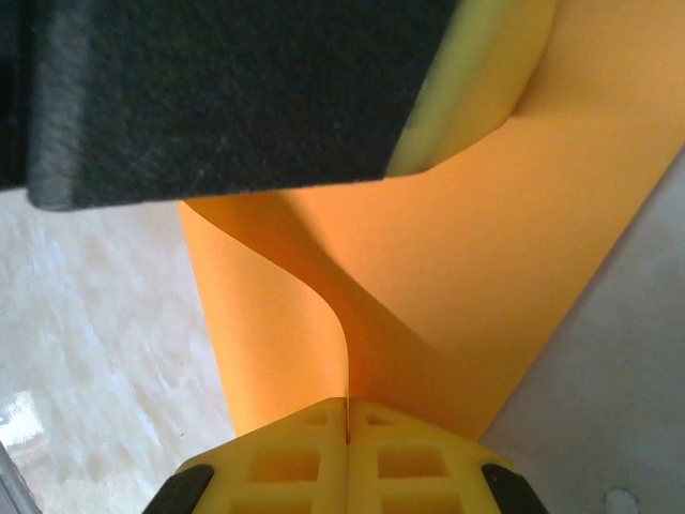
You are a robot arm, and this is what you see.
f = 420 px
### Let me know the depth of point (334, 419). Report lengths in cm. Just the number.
8.0

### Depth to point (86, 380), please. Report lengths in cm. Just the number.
17.3

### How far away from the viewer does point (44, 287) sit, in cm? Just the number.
18.6

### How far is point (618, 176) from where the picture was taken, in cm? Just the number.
6.7

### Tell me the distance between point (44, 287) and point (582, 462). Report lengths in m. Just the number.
0.210

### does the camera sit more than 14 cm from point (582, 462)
No

